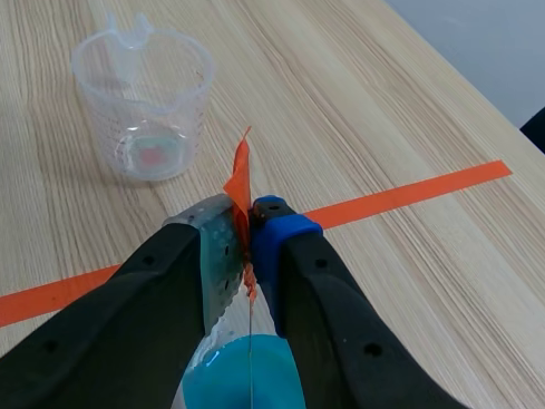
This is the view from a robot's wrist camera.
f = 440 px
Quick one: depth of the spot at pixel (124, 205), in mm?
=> 331 millimetres
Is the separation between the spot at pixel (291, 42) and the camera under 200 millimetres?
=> no
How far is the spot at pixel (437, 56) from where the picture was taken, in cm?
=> 54.5 centimetres
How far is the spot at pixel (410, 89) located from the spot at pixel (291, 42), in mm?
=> 148 millimetres
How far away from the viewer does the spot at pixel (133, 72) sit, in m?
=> 0.349 metres
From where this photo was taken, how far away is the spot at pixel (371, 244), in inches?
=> 13.6 inches
